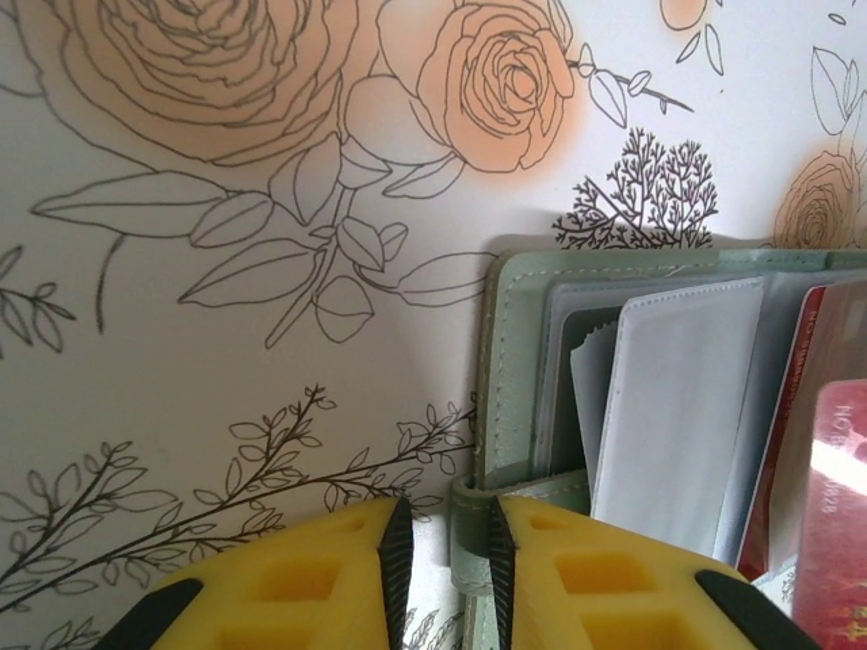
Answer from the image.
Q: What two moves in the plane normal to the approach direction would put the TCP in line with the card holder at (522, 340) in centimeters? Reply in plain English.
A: In the wrist camera view, aligning the jaws with the card holder at (522, 340) takes a move of 1.3 centimetres to the right and 2.9 centimetres up.
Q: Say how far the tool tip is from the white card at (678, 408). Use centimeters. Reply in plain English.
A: Measured from the fingertips, the white card at (678, 408) is 5.0 centimetres away.
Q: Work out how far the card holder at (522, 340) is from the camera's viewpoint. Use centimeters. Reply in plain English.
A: The card holder at (522, 340) appears at a camera distance of 9.3 centimetres.
